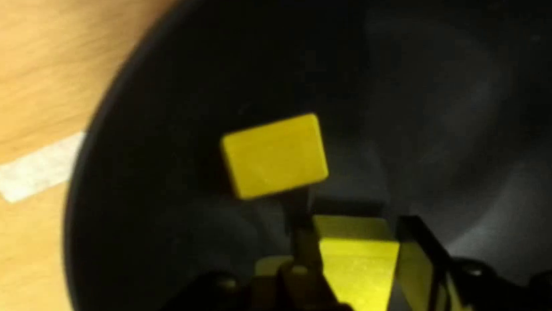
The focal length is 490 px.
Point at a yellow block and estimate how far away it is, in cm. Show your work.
Location: (274, 154)
Endpoints: (228, 169), (322, 145)
Apparent span = √((322 - 228)² + (169 - 145)²) = 97 px
Physical span ≈ 2.7 cm
Distance from the camera = focal length · physical span / apparent span = 490 · 2.7 / 97 = 13.6 cm
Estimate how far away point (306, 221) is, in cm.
15.9
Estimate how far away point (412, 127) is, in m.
0.16
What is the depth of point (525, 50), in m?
0.14
